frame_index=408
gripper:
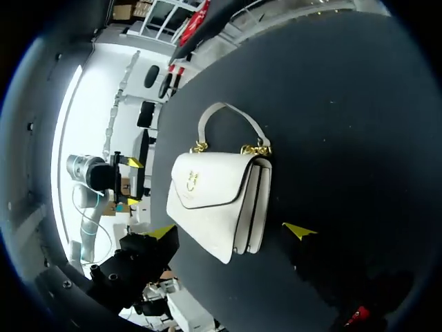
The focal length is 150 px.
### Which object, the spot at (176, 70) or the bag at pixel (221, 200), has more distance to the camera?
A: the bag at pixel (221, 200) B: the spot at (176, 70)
B

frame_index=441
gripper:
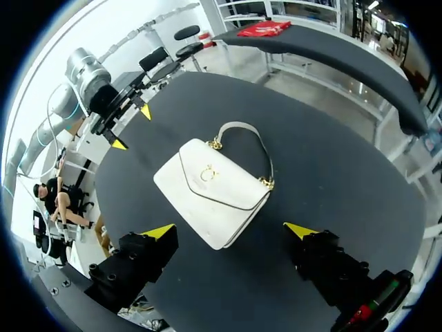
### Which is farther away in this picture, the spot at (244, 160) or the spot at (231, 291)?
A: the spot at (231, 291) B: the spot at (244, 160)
B

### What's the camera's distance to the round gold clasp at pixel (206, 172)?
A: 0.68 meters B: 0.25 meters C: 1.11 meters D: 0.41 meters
B

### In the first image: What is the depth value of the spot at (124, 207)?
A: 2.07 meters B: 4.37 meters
A

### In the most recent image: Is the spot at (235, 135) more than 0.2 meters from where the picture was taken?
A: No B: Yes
B

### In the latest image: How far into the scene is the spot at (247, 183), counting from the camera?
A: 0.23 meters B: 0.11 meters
A

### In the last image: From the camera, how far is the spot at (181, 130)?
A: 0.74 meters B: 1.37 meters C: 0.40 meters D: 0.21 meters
C

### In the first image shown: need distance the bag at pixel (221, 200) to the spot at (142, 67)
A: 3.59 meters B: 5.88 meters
A

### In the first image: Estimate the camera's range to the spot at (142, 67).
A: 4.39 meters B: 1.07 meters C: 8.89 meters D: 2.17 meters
D

